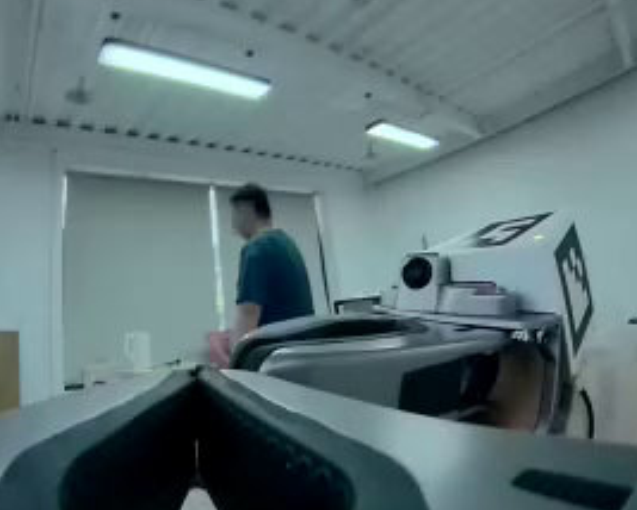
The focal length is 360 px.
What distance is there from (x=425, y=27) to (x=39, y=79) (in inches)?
122.23

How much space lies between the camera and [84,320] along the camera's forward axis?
9.361 feet

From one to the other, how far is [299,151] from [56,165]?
9.772 feet

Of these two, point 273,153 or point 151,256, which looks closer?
point 151,256

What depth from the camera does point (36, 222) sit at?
2.528 metres

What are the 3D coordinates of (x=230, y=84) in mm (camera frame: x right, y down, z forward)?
(-534, -1138, 2190)

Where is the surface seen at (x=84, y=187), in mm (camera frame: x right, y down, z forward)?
(-2234, -625, 2942)

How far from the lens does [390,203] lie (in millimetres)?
5614

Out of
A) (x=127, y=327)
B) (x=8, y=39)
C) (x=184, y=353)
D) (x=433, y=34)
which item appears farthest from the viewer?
(x=184, y=353)

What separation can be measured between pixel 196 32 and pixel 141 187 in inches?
79.85

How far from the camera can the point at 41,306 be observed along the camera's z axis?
99.45 inches

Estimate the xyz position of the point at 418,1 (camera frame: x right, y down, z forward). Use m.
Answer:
(0.827, -1.712, 2.276)

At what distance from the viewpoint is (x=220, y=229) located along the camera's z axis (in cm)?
405.0

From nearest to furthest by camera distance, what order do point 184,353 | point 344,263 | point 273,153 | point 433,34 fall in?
point 433,34 → point 184,353 → point 273,153 → point 344,263

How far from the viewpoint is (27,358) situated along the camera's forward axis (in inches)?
94.52

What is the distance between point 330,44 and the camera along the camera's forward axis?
100.82 inches

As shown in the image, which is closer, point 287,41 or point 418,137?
point 287,41

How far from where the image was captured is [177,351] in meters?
3.527

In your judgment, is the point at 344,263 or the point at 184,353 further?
the point at 344,263

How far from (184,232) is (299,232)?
1.635m

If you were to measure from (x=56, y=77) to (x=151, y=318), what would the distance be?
8.088 feet

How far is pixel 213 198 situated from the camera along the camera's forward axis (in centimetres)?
402.6

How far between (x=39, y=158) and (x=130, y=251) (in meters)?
1.308
